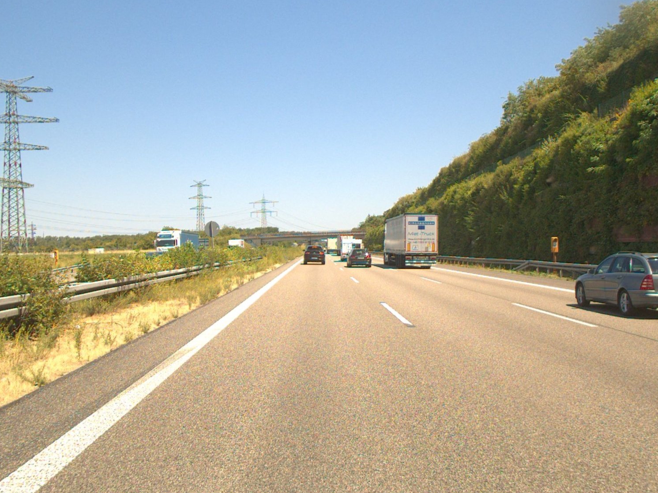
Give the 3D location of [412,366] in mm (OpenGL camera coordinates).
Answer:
(1091, -1488, -9268)

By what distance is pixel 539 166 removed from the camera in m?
54.4

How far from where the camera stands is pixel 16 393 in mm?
7376

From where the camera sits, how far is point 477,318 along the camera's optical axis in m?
15.7

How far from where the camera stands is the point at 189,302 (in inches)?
755

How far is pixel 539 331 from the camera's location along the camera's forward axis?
13.2m

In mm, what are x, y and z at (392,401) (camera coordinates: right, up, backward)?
(641, -1495, -7182)

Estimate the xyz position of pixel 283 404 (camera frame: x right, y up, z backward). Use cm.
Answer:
(-45, -149, -706)

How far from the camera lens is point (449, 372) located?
348 inches

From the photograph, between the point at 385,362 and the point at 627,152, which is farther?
the point at 627,152

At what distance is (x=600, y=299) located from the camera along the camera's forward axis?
18.3 metres

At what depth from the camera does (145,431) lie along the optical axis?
236 inches

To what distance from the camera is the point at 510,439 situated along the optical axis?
231 inches

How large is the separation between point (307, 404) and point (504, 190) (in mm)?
58819

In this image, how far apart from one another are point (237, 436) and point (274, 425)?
445 mm

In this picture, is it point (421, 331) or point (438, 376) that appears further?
point (421, 331)

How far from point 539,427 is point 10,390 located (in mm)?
5269

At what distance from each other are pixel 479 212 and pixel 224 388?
66156 mm

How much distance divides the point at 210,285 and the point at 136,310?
6518mm

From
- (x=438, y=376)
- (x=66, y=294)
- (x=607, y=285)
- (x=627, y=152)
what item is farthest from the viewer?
(x=627, y=152)

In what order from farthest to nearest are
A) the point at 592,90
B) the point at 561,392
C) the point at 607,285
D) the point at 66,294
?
the point at 592,90
the point at 607,285
the point at 66,294
the point at 561,392

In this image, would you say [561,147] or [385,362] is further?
[561,147]

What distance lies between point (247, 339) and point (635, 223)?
96.6ft
